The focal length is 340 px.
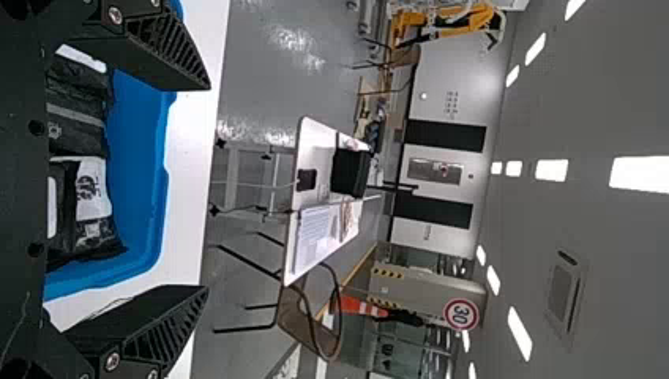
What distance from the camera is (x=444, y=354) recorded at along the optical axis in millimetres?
9879

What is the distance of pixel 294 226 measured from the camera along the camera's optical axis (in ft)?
3.87

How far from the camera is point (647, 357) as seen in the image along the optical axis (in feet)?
7.69

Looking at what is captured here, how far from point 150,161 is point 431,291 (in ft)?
26.82

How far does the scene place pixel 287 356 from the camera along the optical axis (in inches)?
136.04

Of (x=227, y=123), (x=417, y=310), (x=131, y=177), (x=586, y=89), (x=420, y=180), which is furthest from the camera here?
(x=420, y=180)

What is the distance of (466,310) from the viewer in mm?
4602

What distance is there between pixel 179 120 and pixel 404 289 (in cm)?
809.1

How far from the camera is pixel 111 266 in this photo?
0.36 m

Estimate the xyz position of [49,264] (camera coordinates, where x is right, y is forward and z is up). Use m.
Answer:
(-0.268, 0.318, -0.072)

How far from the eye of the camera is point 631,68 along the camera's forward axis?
3.17 metres

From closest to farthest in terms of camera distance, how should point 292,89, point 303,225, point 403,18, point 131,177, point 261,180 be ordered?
1. point 131,177
2. point 303,225
3. point 261,180
4. point 292,89
5. point 403,18

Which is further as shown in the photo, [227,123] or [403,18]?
[403,18]

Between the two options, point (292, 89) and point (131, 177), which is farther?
point (292, 89)

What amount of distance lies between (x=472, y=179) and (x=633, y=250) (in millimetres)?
6559

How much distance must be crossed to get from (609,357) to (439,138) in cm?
680.2

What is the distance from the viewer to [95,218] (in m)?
0.36

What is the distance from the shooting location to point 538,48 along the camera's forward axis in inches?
250.47

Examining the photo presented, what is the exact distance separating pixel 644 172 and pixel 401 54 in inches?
107.92

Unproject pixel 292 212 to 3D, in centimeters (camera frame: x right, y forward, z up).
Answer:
(-14.2, 114.8, -8.1)

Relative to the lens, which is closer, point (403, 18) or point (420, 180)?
point (403, 18)

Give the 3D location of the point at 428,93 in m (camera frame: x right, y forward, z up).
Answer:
(2.369, 8.645, 2.392)

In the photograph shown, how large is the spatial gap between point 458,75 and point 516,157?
2699 mm
